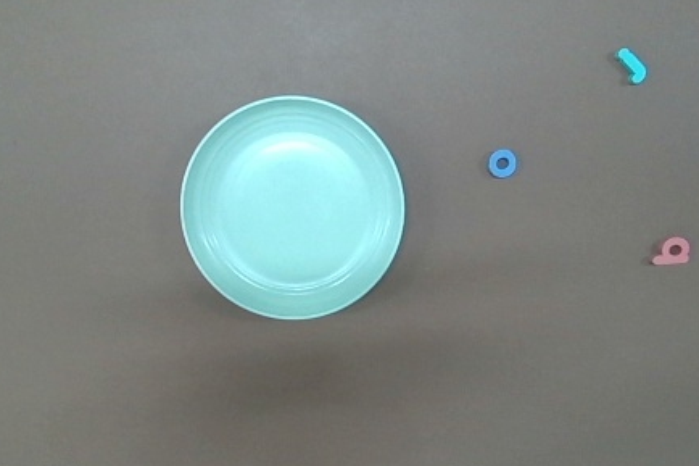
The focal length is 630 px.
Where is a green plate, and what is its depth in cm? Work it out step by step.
Pixel: (290, 208)
Edge pixels: (179, 208), (405, 208)
Span in pixels = 405 - 179 = 226 px
True span: about 19.9 cm
Depth = focal length * true span / span in pixels = 630 * 19.9 / 226 = 55.5 cm
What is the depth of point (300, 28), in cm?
54.7
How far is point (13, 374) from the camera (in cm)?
60.9
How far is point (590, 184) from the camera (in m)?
0.56
